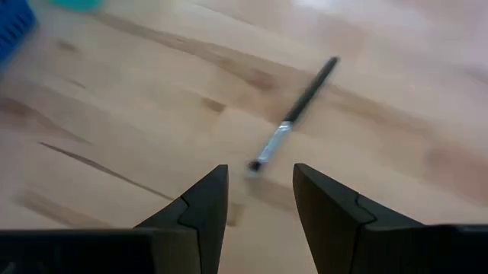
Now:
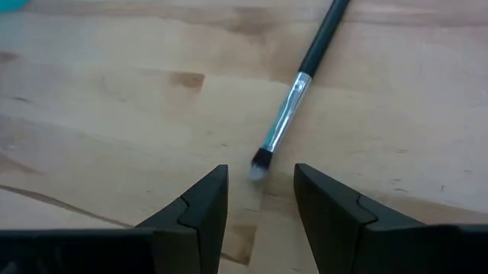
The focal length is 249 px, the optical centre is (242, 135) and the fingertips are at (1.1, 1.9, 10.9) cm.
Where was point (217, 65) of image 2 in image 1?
[235, 102]
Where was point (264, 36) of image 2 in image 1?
[267, 92]
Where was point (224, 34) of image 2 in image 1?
[243, 83]
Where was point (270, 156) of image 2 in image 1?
[260, 166]
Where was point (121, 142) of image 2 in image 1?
[156, 134]
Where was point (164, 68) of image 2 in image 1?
[197, 92]
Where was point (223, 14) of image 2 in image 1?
[245, 70]
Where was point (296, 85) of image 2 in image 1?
[281, 127]
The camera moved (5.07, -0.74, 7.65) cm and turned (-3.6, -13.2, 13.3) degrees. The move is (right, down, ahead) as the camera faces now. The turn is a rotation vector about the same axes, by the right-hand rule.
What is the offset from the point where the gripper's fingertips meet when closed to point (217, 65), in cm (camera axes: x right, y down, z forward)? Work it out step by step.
In image 1: (235, 102)
Lens distortion: small
Corrected for the turn = (235, 102) rotated by (3.6, 13.2, -13.3) degrees = (283, 81)
Parallax in x = 283 − 217 = 66 px
Pixels from centre = 283 − 242 = 41 px
Depth = (focal length × move right − pixels from centre × move ahead) ÷ parallax = (249 × 5.07 − 41 × 7.65) ÷ 66 = (1262.43 − 313.65) ÷ 66 = 948.78 ÷ 66 = 14.4 cm
Right of the camera = (x − centre x) × depth ÷ focal length = (217 − 242) × 14.4 ÷ 249 = -1.4 cm
Down from the camera = (y − centre y) × depth ÷ focal length = (65 − 135) × 14.4 ÷ 249 = -4.0 cm
Offset = (right, down, depth) − fingertips = (-1.4, -4.0, 14.4) − (1.1, 1.9, 10.9) = (-2.5, -5.9, 3.5) cm
Between the fingers? no
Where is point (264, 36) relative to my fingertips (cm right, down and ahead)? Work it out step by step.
In image 1: (267, 92)
Lens distortion: small
Corrected for the turn = (267, 92) rotated by (3.6, 13.2, -13.3) degrees = (314, 62)
Parallax in x = 314 − 264 = 50 px
Pixels from centre = 314 − 242 = 72 px
Depth = (focal length × move right − pixels from centre × move ahead) ÷ parallax = (249 × 5.07 − 72 × 7.65) ÷ 50 = (1262.43 − 550.8) ÷ 50 = 711.63 ÷ 50 = 14.2 cm
Right of the camera = (x − centre x) × depth ÷ focal length = (264 − 242) × 14.2 ÷ 249 = 1.3 cm
Down from the camera = (y − centre y) × depth ÷ focal length = (36 − 135) × 14.2 ÷ 249 = -5.6 cm
Offset = (right, down, depth) − fingertips = (1.3, -5.6, 14.2) − (1.1, 1.9, 10.9) = (0.2, -7.5, 3.3) cm
Between the fingers? no
